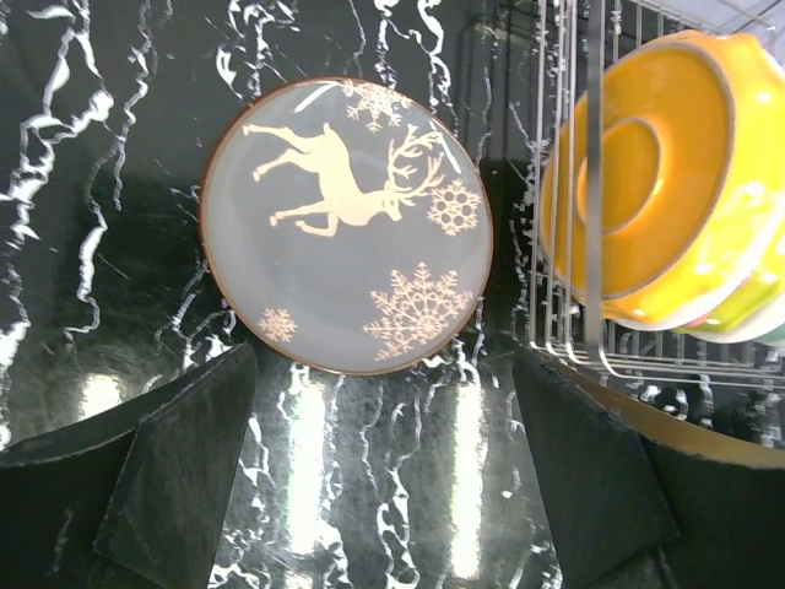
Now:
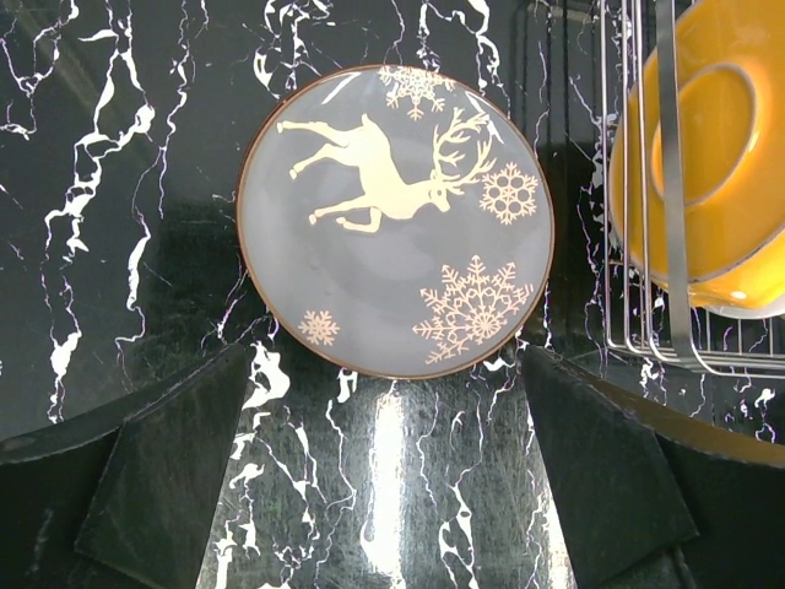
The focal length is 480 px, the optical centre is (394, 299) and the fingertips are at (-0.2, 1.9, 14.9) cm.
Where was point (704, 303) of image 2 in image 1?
[611, 316]
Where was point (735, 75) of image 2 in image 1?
[647, 130]
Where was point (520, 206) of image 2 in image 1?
[463, 220]
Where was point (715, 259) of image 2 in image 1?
[623, 281]
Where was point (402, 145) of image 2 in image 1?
[360, 155]
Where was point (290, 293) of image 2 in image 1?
[250, 291]
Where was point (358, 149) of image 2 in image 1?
[319, 156]
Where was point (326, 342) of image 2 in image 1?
[284, 339]
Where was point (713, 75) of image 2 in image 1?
[630, 126]
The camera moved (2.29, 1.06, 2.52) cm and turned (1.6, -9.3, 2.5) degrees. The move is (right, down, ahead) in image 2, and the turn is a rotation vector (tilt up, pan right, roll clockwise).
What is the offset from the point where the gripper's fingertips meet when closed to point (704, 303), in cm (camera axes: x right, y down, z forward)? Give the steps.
Match in image 1: (611, 316)
Lens distortion: small
With the camera's turn undone = (611, 316) rotated by (-1.6, 9.3, -2.5) degrees = (714, 319)
Disparity in y = 319 - 303 = 16 px
Pixels from centre = 319 - 299 = 20 px
Depth = (focal length * move down - pixels from centre * move ahead) / disparity = (480 * 1.06 - 20 * 2.52) / 16 = (508.8 - 50.4) / 16 = 458.4 / 16 = 28.6 cm
Right of the camera: about 18.7 cm
Down from the camera: about 0.3 cm
From the fingertips = (right, down, depth) - fingertips = (18.7, 0.3, 28.6) - (-0.2, 1.9, 14.9) = (18.9, -1.6, 13.7) cm
If I closed now, would that point be between the fingertips? no
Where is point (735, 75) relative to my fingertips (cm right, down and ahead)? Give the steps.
Match in image 1: (647, 130)
Lens distortion: small
With the camera's turn undone = (647, 130) rotated by (-1.6, 9.3, -2.5) degrees = (745, 114)
Disparity in y = 114 - 75 = 39 px
Pixels from centre = 114 - 299 = -185 px
Depth = (focal length * move down - pixels from centre * move ahead) / disparity = (480 * 1.06 - (-185) * 2.52) / 39 = (508.8 - (-466.2)) / 39 = 975 / 39 = 25.0 cm
Right of the camera: about 18.0 cm
Down from the camera: about -11.8 cm
From the fingertips = (right, down, depth) - fingertips = (18.0, -11.8, 25.0) - (-0.2, 1.9, 14.9) = (18.2, -13.7, 10.1) cm
If I closed now, would that point be between the fingertips? no
